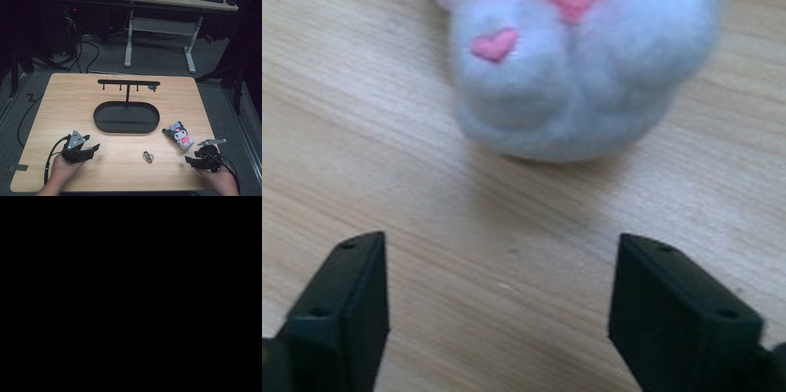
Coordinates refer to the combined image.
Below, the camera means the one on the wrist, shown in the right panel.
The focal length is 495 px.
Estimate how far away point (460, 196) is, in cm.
13.4
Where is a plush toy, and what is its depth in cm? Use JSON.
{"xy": [576, 78], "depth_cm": 9.5}
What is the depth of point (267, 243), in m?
0.135
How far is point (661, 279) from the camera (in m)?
0.082
